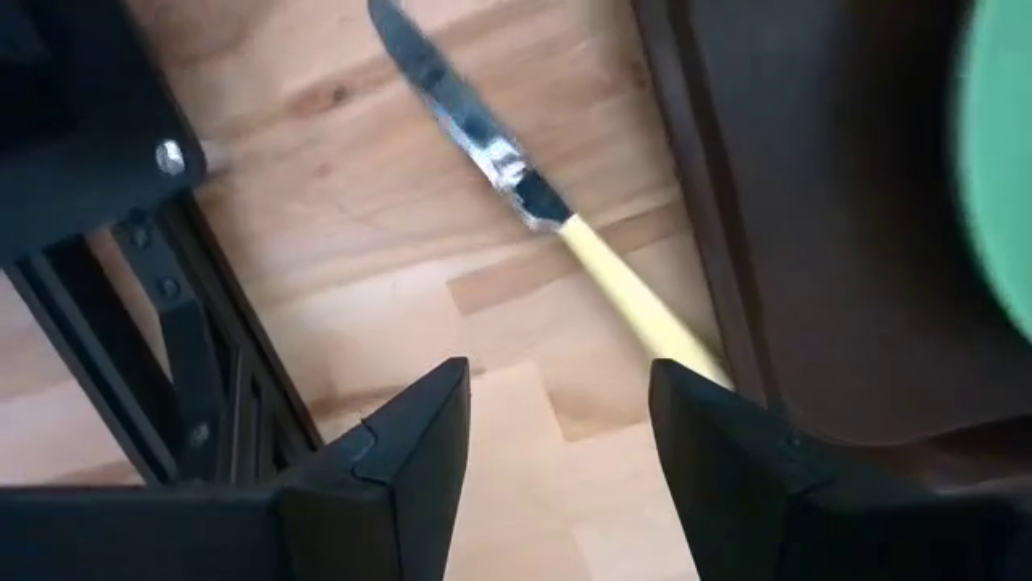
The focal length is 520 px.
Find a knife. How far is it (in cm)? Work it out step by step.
Location: (468, 120)
Edge pixels: (522, 219), (554, 190)
Apparent size = √((554 − 522)² + (219 − 190)²) = 43 px
True size ≈ 1.6 cm
Distance = focal length × true size ÷ apparent size = 520 × 1.6 ÷ 43 = 19.3 cm
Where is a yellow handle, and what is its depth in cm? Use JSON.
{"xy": [671, 341], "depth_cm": 20.8}
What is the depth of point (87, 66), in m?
0.17
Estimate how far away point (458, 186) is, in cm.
20.1
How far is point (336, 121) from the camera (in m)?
0.20
